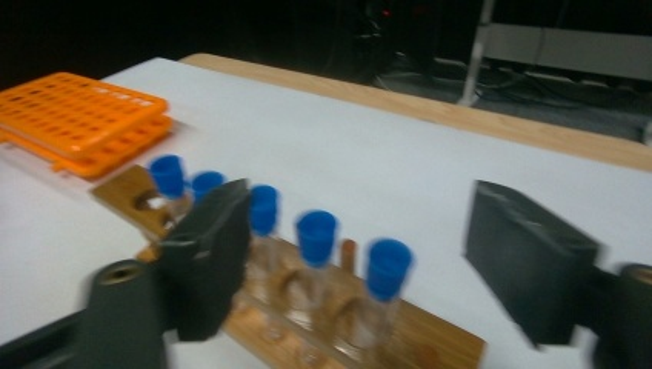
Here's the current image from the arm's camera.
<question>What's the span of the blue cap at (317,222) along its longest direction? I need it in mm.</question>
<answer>Best guess, 22 mm.</answer>
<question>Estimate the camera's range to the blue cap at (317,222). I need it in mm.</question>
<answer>The depth is 131 mm.</answer>
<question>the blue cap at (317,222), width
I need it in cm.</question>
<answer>The blue cap at (317,222): about 1.3 cm.</answer>
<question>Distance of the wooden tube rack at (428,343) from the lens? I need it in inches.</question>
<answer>The depth is 5.1 in.</answer>
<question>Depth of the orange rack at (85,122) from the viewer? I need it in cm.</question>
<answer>Somewhere near 37.3 cm.</answer>
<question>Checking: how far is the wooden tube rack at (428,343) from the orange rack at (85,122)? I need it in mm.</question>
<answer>It comes to 416 mm.</answer>
